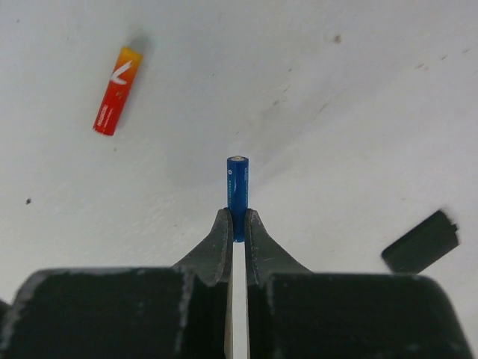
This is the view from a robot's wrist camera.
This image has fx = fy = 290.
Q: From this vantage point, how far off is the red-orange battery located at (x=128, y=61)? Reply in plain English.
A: Looking through the camera, the red-orange battery located at (x=128, y=61) is about 0.135 m away.
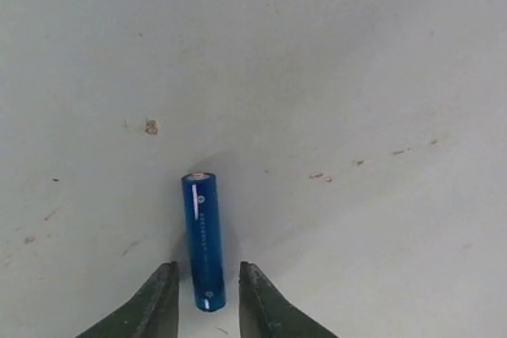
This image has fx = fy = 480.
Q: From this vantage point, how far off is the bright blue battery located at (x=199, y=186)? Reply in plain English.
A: Looking through the camera, the bright blue battery located at (x=199, y=186) is about 0.138 m away.
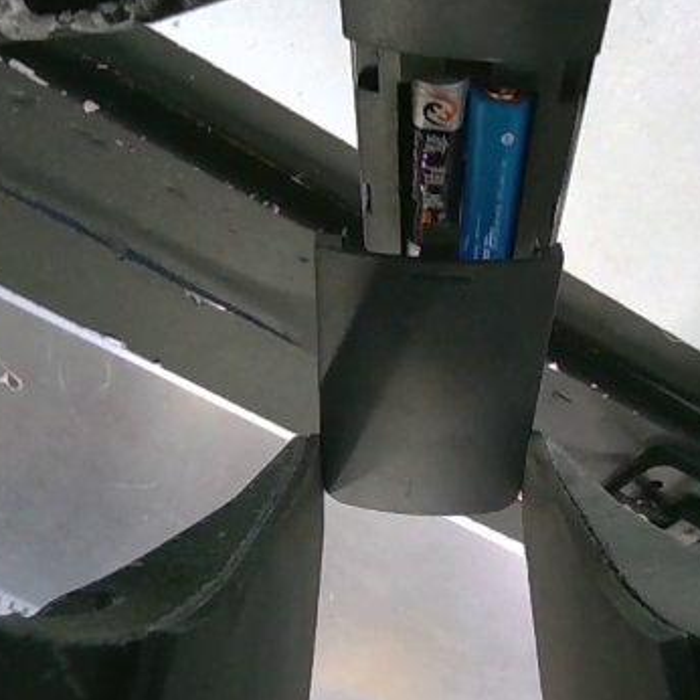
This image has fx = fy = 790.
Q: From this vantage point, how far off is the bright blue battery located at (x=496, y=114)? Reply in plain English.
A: Looking through the camera, the bright blue battery located at (x=496, y=114) is about 0.108 m away.
